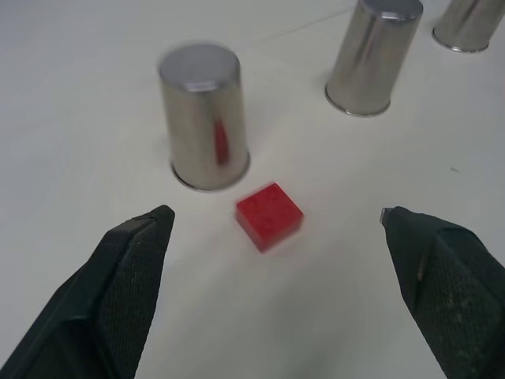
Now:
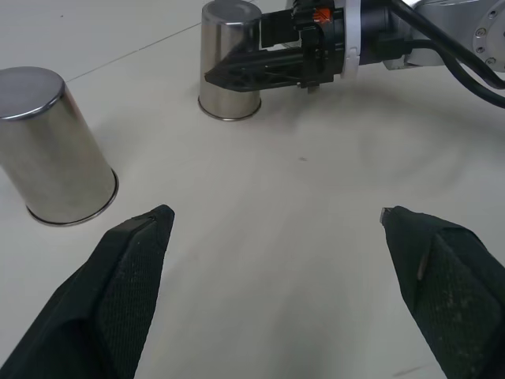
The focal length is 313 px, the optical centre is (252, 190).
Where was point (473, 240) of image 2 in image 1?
on the gripper
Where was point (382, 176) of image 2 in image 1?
out of view
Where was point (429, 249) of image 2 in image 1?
on the gripper
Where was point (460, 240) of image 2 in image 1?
on the gripper
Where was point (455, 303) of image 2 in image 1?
on the gripper
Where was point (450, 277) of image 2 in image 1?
on the gripper
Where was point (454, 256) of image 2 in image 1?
on the gripper
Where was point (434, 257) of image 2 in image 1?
on the gripper
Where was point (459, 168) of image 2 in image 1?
out of view
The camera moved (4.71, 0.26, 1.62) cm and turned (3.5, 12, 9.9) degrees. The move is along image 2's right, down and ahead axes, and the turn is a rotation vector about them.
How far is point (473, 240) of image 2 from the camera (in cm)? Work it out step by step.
Match in image 1: it moves with the camera, so can't triangulate
Depth by eye ≈ 7.0 cm
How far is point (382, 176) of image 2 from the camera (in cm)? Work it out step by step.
Match in image 1: out of view, so can't triangulate
Depth by eye ≈ 26.9 cm
